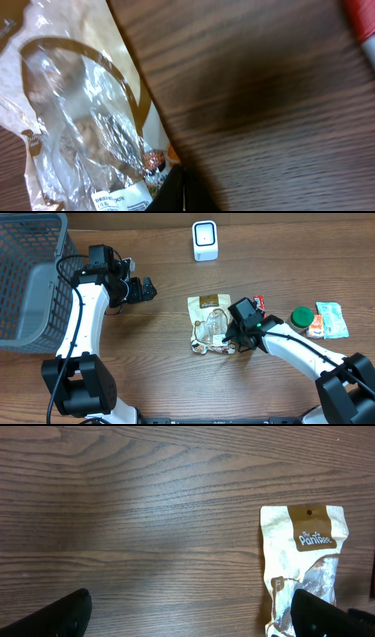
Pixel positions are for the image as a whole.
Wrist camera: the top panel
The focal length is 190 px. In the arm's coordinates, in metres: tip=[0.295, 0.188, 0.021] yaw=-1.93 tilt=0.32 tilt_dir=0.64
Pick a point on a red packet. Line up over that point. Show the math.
Red packet: at (362, 24)
Where the gripper would land: (197, 148)
Error right in the picture ≈ 0.071 m
Error up in the picture ≈ 0.070 m
Picture right, in the arm's axes = (cos(yaw), sin(yaw)) = (cos(-1.93), sin(-1.93)) = (-0.352, -0.936)
Picture up, in the arm's axes = (-sin(yaw), cos(yaw)) = (0.936, -0.352)
Move = error right × picture right + error up × picture up = 0.071 × (-0.352, -0.936) + 0.070 × (0.936, -0.352) = (0.041, -0.091) m
New position = tip + move = (0.295, 0.188) + (0.041, -0.091) = (0.336, 0.097) m
Distance to move = √(0.041² + (-0.091)²) = 0.100 m
Lined up already (within 0.02 m)? 0.100 ≥ 0.02, so no
